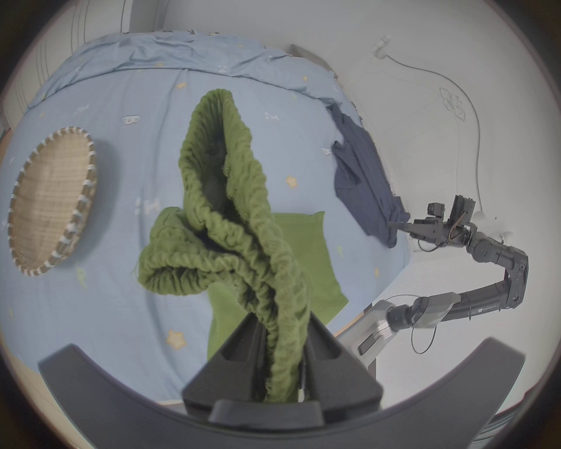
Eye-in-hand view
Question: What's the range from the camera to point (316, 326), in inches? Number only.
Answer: 2.5

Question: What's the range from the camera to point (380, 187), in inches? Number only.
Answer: 25.6

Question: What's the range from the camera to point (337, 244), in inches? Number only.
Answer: 16.6

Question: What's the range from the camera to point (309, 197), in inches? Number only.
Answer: 16.1

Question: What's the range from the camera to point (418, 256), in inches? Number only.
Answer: 26.4

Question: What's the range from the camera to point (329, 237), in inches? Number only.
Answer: 16.1

